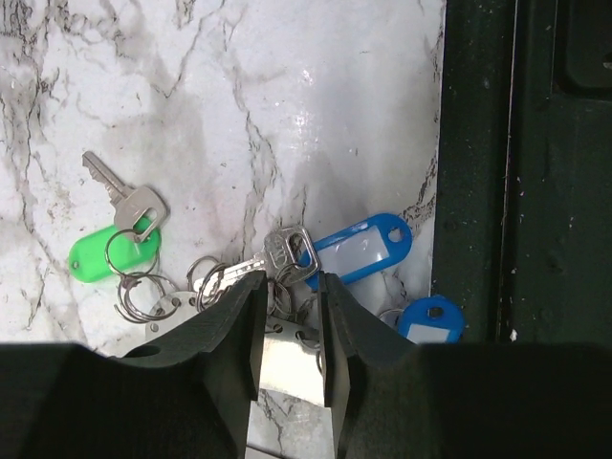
<question>Point (426, 168) — depth in centimetres? Just the number.</question>
<answer>15.3</answer>
<question>What distance is there between point (228, 314) and point (47, 83) in centimetres? Just the number.</question>
<answer>16.6</answer>
<question>Estimate how far from the lens point (124, 210) is. [centimetres] Just the number.</question>
<answer>17.6</answer>
<question>How far from point (252, 103) is point (426, 168) in centimetres? Just the number.</question>
<answer>8.0</answer>
